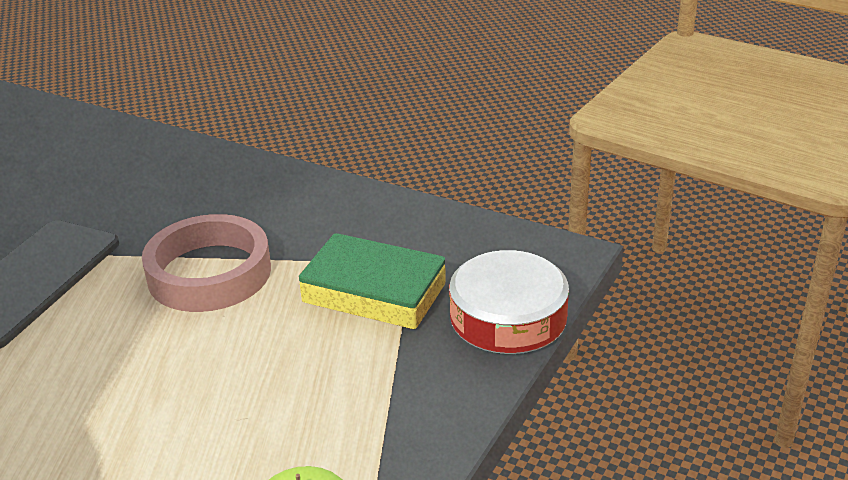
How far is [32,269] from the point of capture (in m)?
0.815

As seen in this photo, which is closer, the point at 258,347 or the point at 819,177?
the point at 258,347

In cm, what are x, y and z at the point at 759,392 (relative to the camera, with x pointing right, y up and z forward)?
(55.8, -25.4, 173.1)

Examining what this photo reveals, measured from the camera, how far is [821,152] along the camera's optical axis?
1.467m

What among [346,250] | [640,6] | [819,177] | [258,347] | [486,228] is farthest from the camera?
[640,6]

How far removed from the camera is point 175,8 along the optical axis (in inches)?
125.00

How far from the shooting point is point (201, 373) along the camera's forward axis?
28.42 inches

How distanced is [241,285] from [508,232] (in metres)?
0.223

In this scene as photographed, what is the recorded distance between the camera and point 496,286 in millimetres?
738

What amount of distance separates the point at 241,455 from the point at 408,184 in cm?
166.6

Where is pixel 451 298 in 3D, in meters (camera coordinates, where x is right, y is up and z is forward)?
(0.020, -0.042, 0.738)

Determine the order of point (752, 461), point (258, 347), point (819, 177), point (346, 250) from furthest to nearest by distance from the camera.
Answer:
1. point (752, 461)
2. point (819, 177)
3. point (346, 250)
4. point (258, 347)

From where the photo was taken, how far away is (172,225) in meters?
0.831

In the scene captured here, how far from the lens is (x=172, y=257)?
83.2cm

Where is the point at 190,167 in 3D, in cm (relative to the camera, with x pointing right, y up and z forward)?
(-21.5, 6.7, 95.6)

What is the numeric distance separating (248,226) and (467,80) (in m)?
1.945

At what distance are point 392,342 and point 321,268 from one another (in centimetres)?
8.1

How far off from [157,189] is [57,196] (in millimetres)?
88

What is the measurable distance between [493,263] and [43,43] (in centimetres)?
257.3

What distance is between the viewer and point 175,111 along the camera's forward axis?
2.620 meters

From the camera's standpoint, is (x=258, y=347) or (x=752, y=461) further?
(x=752, y=461)

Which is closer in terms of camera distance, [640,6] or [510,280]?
[510,280]

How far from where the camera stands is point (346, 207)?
892 mm
